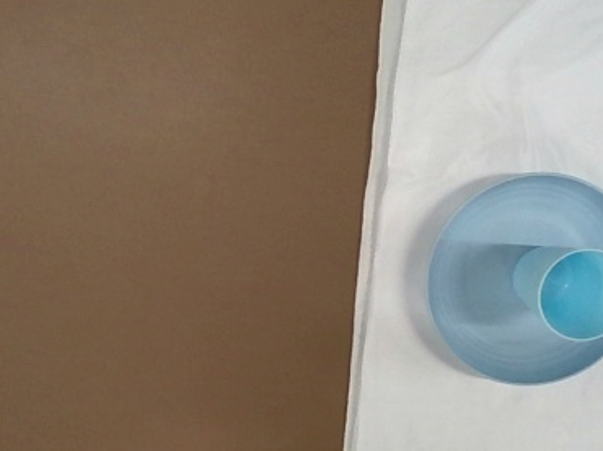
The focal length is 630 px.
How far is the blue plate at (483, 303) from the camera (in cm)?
59.4
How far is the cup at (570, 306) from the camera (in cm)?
54.5
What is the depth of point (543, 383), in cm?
59.5
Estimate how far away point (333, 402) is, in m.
0.626
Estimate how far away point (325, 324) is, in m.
0.613
